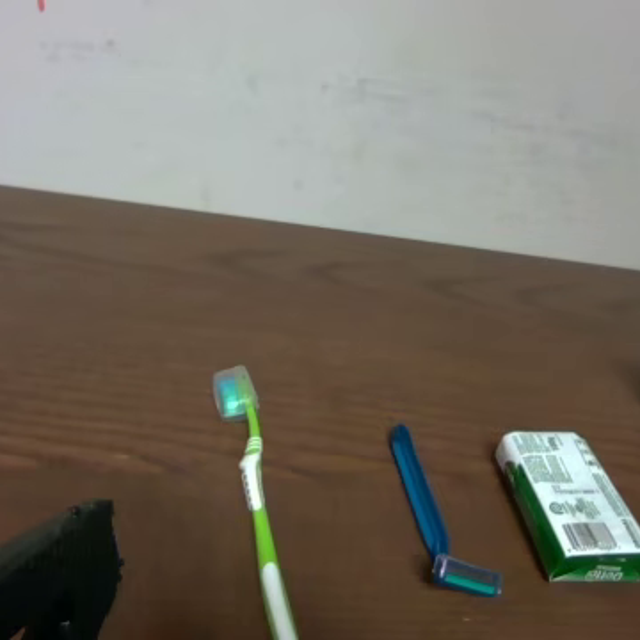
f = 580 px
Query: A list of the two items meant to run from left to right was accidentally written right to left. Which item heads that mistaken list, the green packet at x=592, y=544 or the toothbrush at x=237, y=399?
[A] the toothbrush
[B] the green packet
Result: B
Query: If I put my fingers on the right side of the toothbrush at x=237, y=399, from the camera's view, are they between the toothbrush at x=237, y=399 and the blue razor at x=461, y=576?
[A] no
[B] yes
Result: B
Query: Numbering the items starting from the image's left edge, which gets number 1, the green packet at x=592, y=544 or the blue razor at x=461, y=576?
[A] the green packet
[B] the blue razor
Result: B
